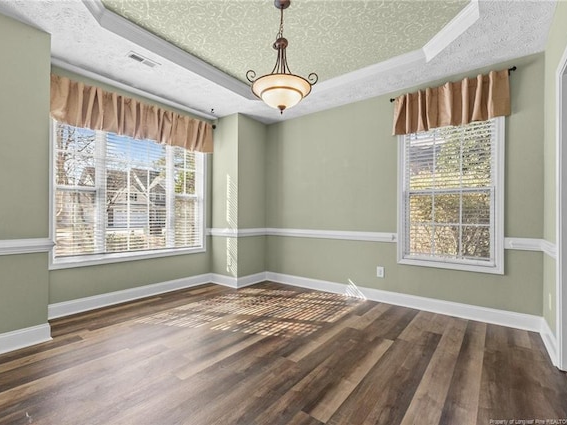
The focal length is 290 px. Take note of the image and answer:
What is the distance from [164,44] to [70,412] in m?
3.09

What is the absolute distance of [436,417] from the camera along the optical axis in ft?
5.47

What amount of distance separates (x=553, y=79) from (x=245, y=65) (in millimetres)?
2876

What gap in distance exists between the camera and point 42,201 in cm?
254

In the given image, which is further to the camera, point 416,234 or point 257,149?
point 257,149

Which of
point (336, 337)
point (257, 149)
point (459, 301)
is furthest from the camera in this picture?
point (257, 149)

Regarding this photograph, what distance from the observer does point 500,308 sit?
3047mm

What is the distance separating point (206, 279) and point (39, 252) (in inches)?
98.1

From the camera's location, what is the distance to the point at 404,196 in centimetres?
368

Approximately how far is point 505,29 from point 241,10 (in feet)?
7.39

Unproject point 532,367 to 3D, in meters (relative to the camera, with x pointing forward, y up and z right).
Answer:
(2.21, -1.15, 1.85)

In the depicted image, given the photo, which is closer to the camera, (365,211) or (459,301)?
(459,301)

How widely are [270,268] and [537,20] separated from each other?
4262 mm

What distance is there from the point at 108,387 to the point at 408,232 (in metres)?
3.36

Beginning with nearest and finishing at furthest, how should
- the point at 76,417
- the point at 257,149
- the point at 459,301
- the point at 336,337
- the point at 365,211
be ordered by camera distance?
the point at 76,417, the point at 336,337, the point at 459,301, the point at 365,211, the point at 257,149

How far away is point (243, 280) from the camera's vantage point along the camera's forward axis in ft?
15.0

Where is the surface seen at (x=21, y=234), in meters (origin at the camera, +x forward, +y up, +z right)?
(2.41, -0.18, -2.22)

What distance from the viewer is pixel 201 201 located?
15.3 ft

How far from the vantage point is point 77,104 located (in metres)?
3.10

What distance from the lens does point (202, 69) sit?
3.30m

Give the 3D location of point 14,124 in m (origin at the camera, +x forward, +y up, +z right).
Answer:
(2.38, 0.73, -2.24)

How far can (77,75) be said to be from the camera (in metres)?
3.17

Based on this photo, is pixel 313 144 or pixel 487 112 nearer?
pixel 487 112
